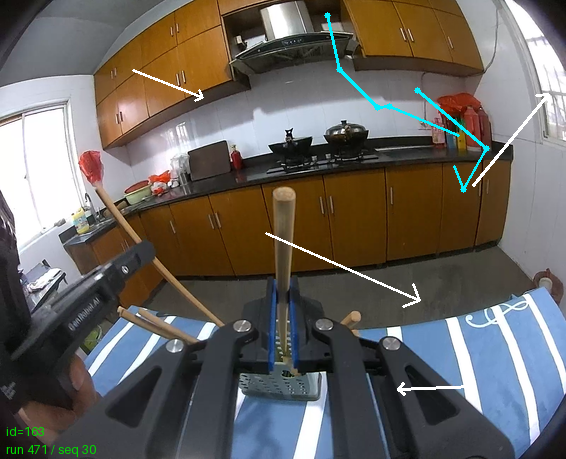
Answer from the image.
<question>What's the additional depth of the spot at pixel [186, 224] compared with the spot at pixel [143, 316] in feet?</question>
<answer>4.5 ft</answer>
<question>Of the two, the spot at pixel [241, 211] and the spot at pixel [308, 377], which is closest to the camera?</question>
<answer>The spot at pixel [308, 377]</answer>
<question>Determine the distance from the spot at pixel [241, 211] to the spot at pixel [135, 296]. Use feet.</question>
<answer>3.8 ft</answer>
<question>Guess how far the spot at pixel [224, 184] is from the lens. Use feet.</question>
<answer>4.7 ft</answer>
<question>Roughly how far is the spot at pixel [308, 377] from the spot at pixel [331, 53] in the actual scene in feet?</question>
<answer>6.0 ft</answer>
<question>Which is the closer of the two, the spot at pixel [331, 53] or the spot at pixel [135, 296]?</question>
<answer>The spot at pixel [331, 53]</answer>
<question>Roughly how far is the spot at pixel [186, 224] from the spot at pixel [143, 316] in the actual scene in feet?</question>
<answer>5.0 ft</answer>
